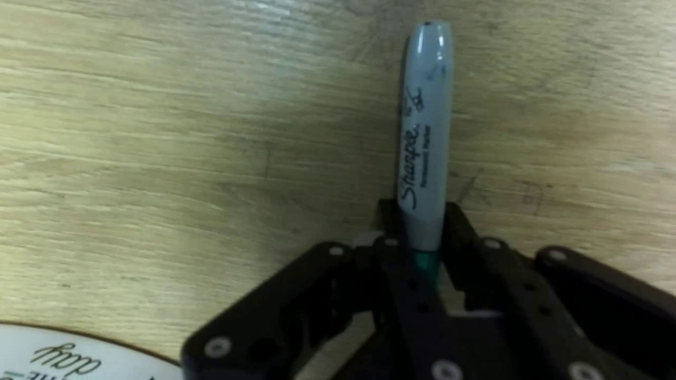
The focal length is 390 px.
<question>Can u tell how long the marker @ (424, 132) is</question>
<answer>8.6 centimetres</answer>
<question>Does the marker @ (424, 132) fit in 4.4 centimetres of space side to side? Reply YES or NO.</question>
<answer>YES</answer>
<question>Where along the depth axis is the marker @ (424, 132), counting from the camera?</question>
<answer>14.3 centimetres</answer>
